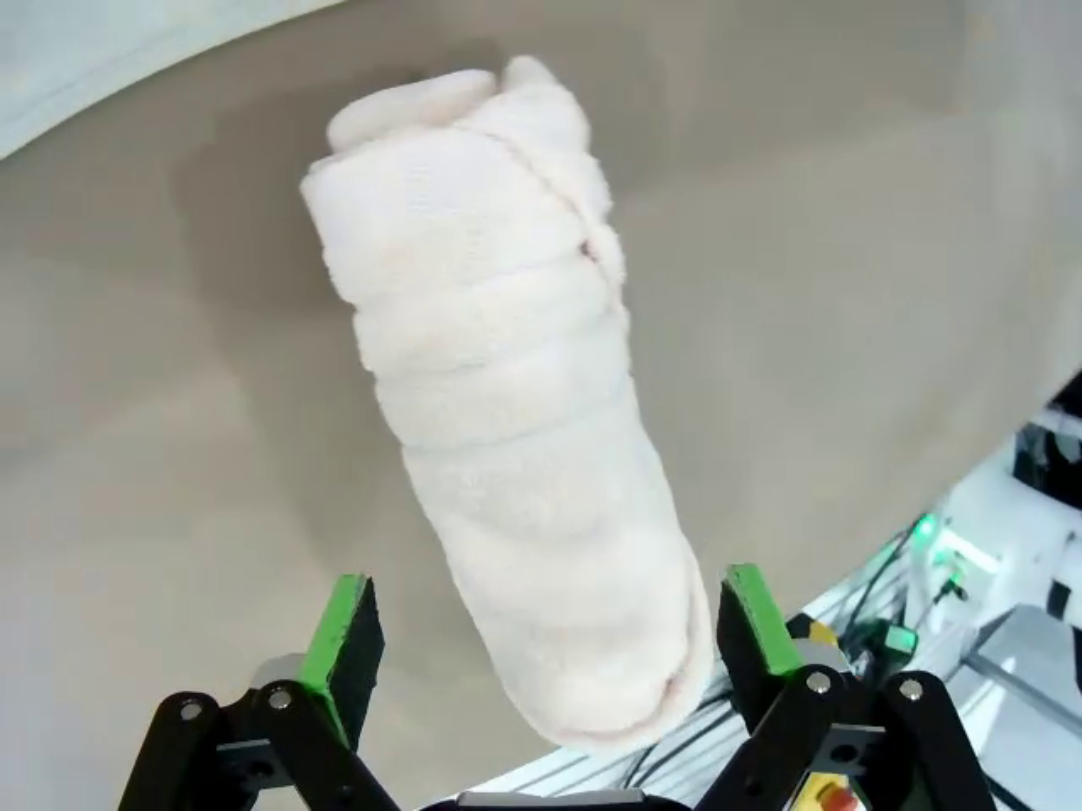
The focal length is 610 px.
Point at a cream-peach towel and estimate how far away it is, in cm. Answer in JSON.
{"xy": [509, 408], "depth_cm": 14.8}
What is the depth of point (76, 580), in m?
0.17
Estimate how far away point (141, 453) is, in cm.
17.2
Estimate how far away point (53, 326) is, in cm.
15.1
